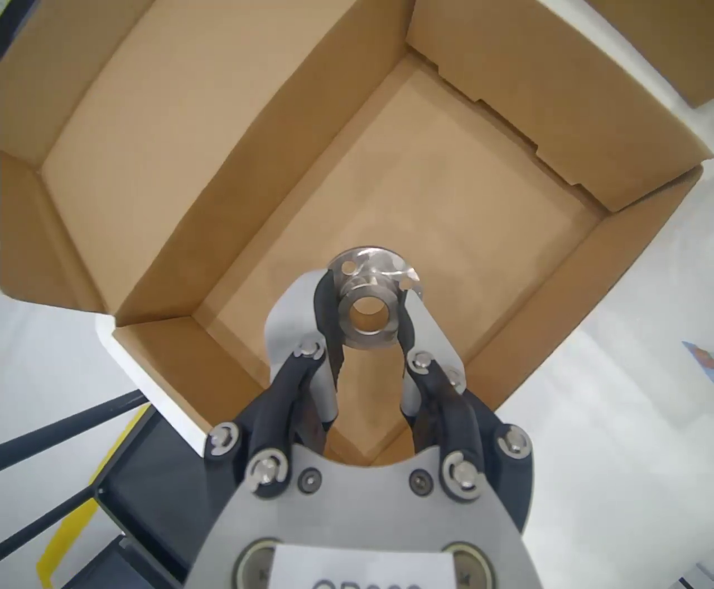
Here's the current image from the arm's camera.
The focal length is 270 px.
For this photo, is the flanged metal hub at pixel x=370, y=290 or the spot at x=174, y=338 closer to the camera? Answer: the flanged metal hub at pixel x=370, y=290
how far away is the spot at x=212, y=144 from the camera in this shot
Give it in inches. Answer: 6.4in
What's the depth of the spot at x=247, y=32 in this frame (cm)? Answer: 16.6cm
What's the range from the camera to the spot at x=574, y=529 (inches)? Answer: 8.2in
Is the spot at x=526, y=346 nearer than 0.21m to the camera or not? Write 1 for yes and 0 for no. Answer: 1
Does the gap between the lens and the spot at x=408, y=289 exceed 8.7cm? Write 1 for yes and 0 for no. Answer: 1
